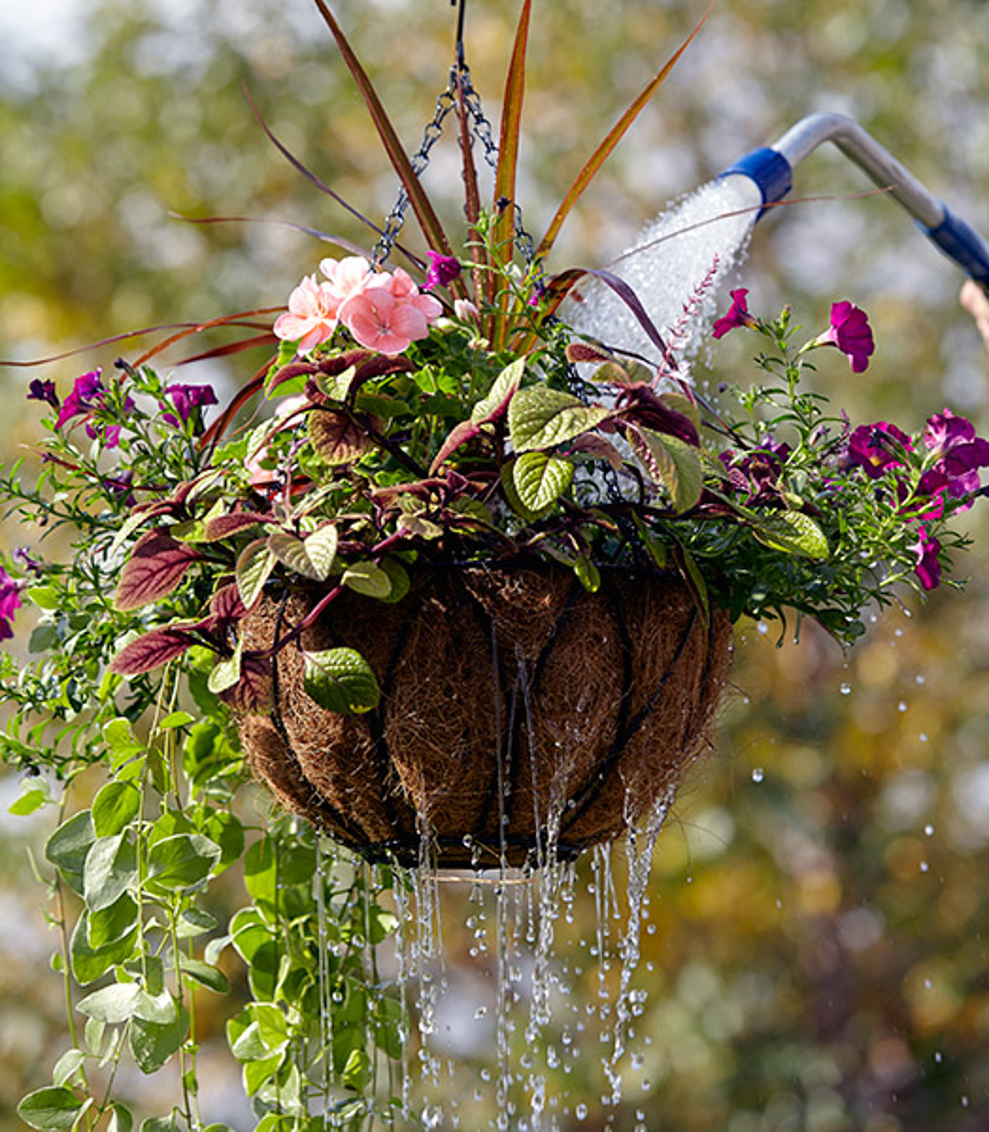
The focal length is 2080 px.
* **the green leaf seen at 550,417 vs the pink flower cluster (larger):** The pink flower cluster
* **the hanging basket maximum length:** 1.1 feet
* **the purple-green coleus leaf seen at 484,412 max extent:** 0.3 feet
